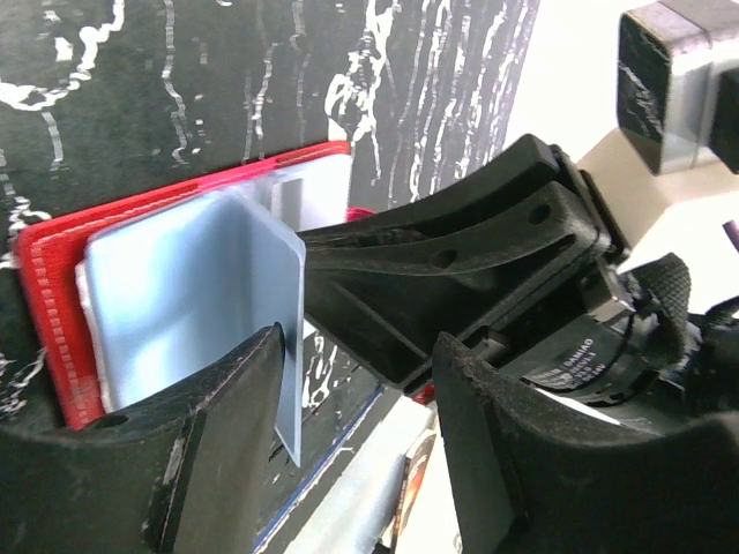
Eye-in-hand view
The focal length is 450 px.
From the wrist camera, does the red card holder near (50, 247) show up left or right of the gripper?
Left.
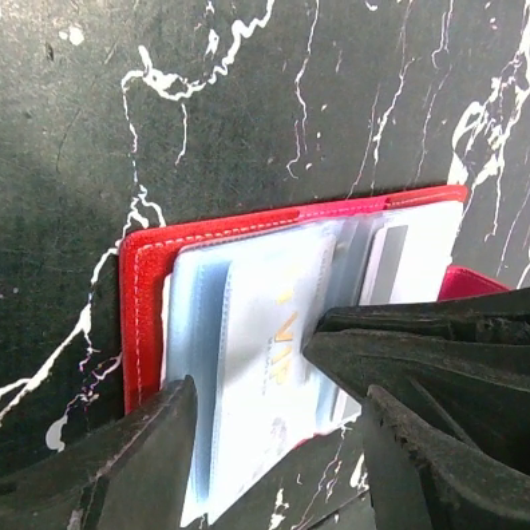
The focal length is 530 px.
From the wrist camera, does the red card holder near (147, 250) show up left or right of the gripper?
Left.
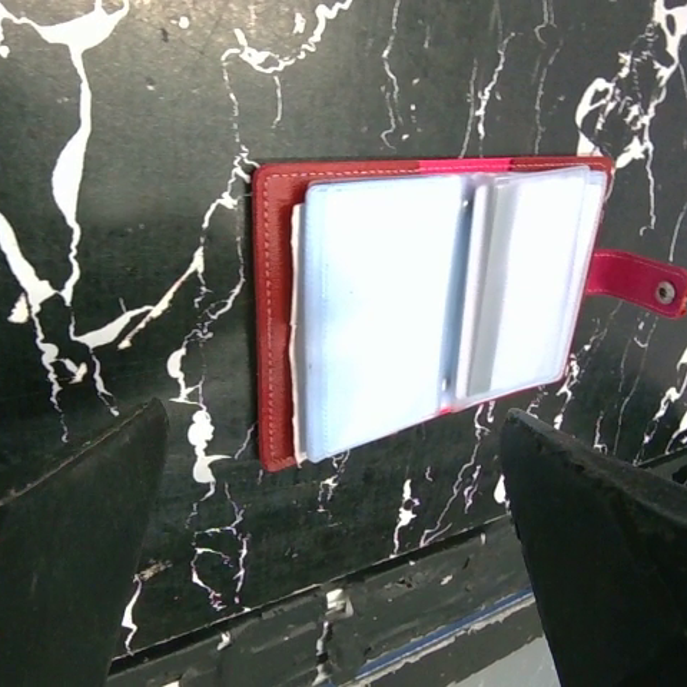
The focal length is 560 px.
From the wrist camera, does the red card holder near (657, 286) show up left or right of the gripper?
Right.
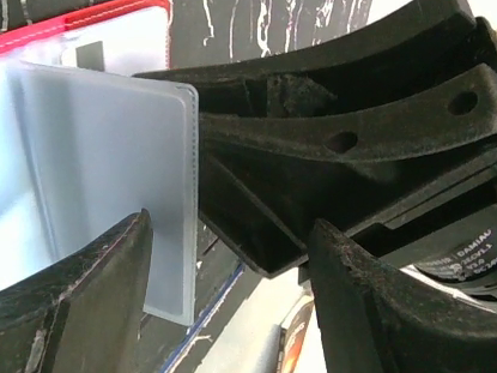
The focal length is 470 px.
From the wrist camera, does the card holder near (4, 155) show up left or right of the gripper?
Left.
